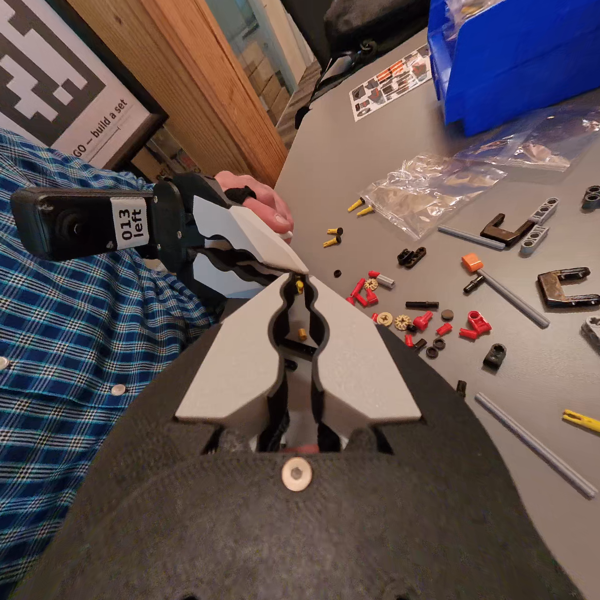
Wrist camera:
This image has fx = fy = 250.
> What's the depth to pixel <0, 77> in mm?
382 mm
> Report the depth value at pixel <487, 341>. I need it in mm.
166 mm
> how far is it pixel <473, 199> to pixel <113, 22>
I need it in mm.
680 mm
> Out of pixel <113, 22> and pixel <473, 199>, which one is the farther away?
Pixel <113, 22>
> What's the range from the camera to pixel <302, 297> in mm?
273 mm
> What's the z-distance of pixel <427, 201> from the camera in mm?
250 mm
